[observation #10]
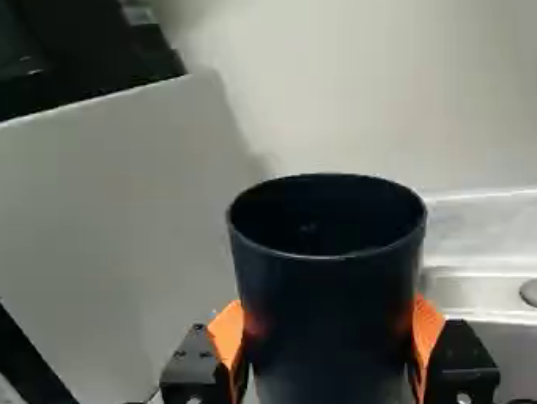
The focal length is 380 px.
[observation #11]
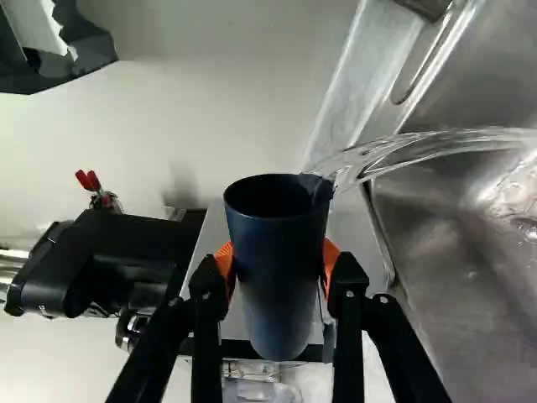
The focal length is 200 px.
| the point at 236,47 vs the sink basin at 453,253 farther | the point at 236,47 |
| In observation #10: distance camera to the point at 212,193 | 0.506 m |
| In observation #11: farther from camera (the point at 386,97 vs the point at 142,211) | the point at 142,211 |
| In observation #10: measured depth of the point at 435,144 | 0.479 m |
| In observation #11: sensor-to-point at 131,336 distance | 0.578 m |
